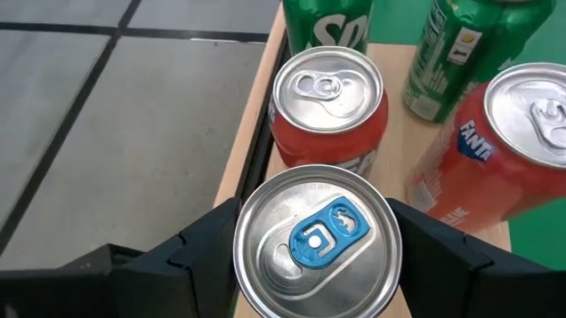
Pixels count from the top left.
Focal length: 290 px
### closer one? the spot at (173, 169) / the spot at (552, 219)
spot at (552, 219)

### Next: the spot at (276, 215) or the spot at (57, 213), which is closer to the camera?
spot at (276, 215)

### Where along the depth axis is the spot at (136, 56), counting from the camera? In cm, please. Leave out the unit.
172.6

### Compute the norm of the vector from the spot at (433, 137) to the spot at (390, 14). In cm, please. Leave out the unit.
22.9

### Identify whichever of the spot at (433, 137) and the spot at (390, 14) lies farther from the camera.
spot at (390, 14)

